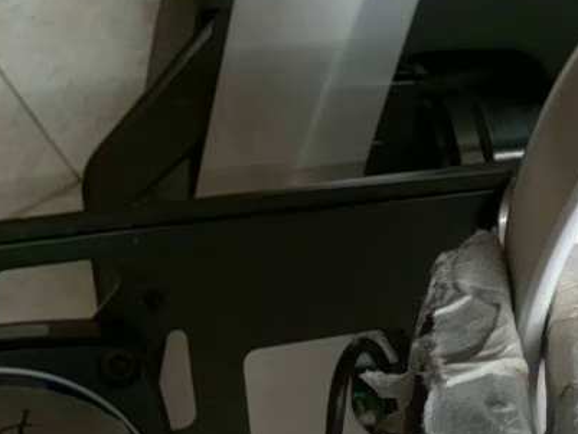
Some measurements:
The 3D distance between point 201,428 and point 248,46 comes to 23 cm.
Straight-line distance, point 126,418 to point 446,139: 34 cm.
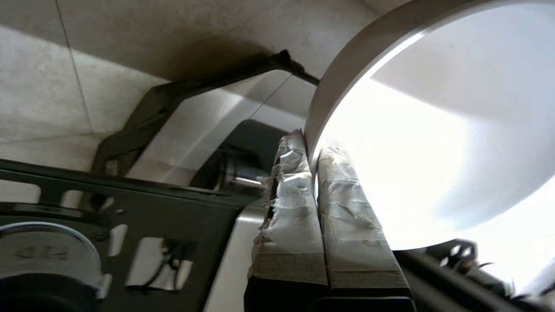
The 3D distance between point 63,35 and the dish located at 459,119 comes to 65 cm.
Straight-line distance, point 531,39 to point 228,60: 64 cm.
